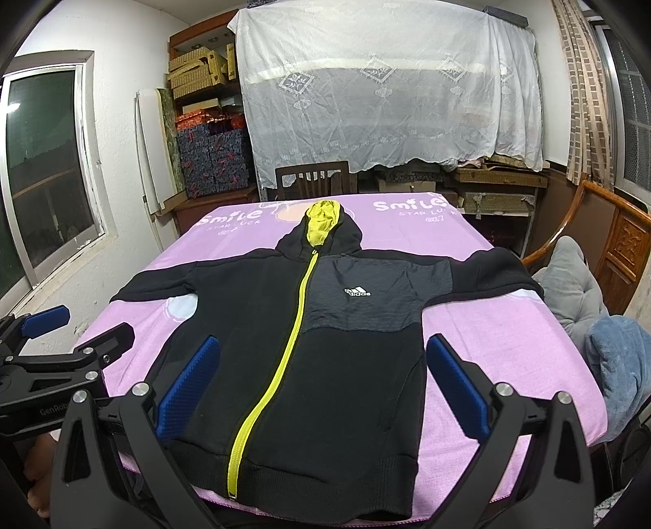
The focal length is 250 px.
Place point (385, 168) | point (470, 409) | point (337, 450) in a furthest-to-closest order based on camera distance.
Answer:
1. point (385, 168)
2. point (337, 450)
3. point (470, 409)

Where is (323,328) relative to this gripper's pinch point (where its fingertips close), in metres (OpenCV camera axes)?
(0.001, 0.043, 0.193)

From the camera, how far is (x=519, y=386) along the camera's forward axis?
0.655ft

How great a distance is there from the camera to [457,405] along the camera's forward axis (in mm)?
73

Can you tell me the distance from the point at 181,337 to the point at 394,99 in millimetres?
1374

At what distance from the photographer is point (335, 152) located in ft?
4.068

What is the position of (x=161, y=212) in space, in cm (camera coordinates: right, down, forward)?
(-100.8, -34.8, 132.2)

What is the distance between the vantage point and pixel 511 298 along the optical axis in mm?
330

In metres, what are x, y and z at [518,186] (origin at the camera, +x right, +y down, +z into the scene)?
(1.234, -0.511, 1.159)

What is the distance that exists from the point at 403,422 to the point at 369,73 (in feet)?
4.668

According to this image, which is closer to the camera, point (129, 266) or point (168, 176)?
point (129, 266)

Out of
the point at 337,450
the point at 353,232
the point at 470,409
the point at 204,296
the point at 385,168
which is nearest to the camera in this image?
the point at 470,409

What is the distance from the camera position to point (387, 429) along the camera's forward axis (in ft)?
0.611

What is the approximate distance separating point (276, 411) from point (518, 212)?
1.727 meters

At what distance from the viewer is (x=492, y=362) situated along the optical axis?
24.1 cm

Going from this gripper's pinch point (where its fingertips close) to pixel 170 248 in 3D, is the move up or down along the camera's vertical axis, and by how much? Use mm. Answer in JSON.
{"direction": "up", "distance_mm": 93}

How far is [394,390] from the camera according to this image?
22.3cm

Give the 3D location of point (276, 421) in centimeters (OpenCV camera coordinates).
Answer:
(-4.4, 14.9, 20.6)

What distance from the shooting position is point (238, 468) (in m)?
0.158

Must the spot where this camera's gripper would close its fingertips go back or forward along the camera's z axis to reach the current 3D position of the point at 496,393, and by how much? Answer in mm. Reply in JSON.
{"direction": "back", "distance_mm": 69}

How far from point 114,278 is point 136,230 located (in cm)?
33.3

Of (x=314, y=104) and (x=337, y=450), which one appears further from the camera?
(x=314, y=104)

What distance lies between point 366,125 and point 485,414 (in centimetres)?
136.9

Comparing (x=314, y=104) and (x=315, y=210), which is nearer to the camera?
(x=315, y=210)

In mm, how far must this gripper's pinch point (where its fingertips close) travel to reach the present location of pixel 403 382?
150

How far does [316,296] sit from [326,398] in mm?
177

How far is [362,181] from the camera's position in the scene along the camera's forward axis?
141.9 centimetres
